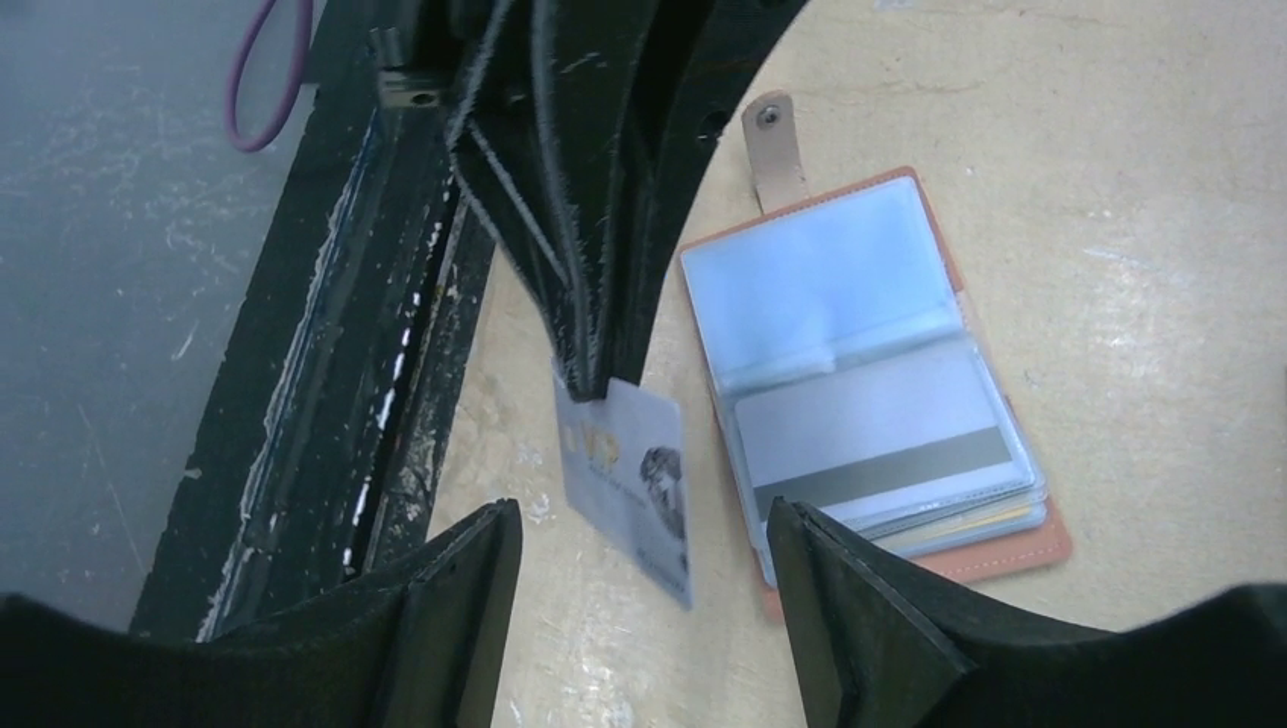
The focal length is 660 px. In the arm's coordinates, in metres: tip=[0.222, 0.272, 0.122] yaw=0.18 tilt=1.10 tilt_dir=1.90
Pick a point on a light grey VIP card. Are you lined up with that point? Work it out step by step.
Light grey VIP card: at (618, 431)
Spot straight below the gripper: (662, 493)
Error right in the picture ≈ -0.016 m
Error up in the picture ≈ 0.018 m
Picture right, in the arm's axes = (cos(yaw), sin(yaw)) = (cos(0.18), sin(0.18)) = (0.984, 0.179)
Picture up, in the arm's axes = (-sin(yaw), cos(yaw)) = (-0.179, 0.984)
Move = error right × picture right + error up × picture up = -0.016 × (0.984, 0.179) + 0.018 × (-0.179, 0.984) = (-0.019, 0.015) m
Target = tip + move = (0.222, 0.272) + (-0.019, 0.015) = (0.203, 0.287) m
Length of the move = √((-0.019)² + 0.015²) = 0.024 m
Lined up (within 0.02 m)? 0.024 ≥ 0.02, so no
